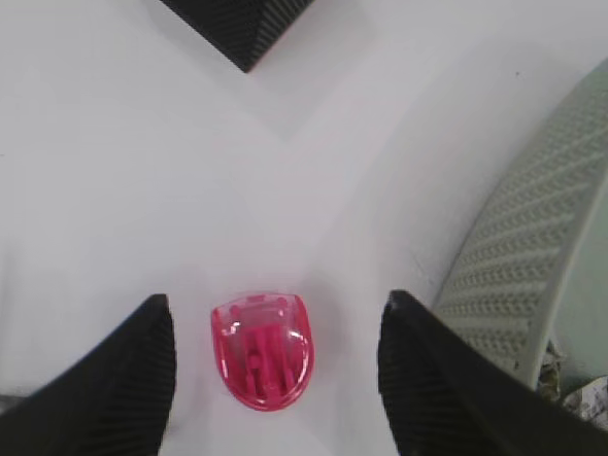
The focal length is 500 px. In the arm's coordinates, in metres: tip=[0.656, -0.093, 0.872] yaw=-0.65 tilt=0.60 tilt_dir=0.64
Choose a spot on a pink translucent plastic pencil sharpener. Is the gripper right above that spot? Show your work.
Pink translucent plastic pencil sharpener: at (261, 332)
Going straight down, the gripper lands at: (235, 295)
Error right in the image ≈ 0.009 m
Error up in the image ≈ -0.014 m
Image right, in the arm's axes = (cos(yaw), sin(yaw)) = (cos(-0.65), sin(-0.65)) = (0.796, -0.605)
Image up, in the arm's axes = (-sin(yaw), cos(yaw)) = (0.605, 0.796)
Move = error right × image right + error up × image up = 0.009 × (0.796, -0.605) + (-0.014) × (0.605, 0.796) = (-0.001, -0.017) m
Target = tip + move = (0.656, -0.093) + (-0.001, -0.017) = (0.655, -0.110) m
Length of the move = √((-0.001)² + (-0.017)²) = 0.017 m
Lined up (within 0.02 m)? 0.017 < 0.02, so yes
